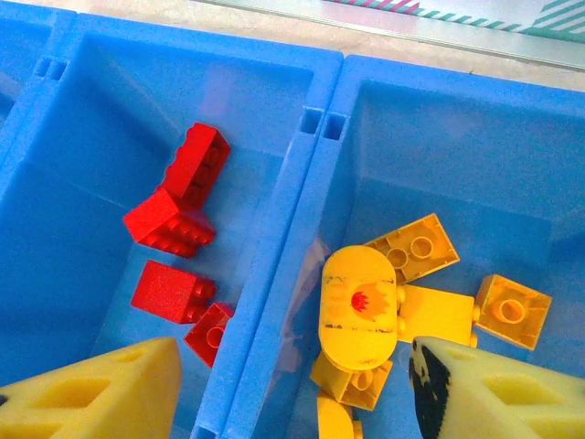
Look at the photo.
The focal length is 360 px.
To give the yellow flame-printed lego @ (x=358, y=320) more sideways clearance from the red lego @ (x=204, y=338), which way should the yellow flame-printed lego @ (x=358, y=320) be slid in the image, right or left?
right

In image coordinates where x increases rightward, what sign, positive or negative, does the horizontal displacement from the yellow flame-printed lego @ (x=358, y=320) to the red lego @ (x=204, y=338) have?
negative

